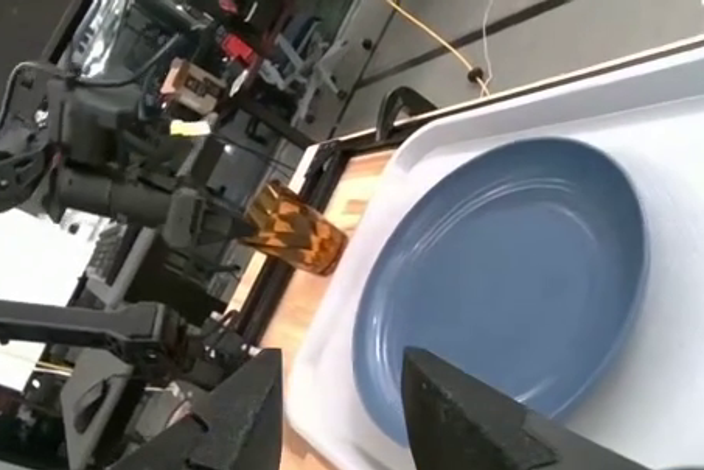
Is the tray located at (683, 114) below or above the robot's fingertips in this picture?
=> above
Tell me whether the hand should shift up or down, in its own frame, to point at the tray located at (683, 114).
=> up
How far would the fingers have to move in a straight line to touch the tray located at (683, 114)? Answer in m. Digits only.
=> 0.351
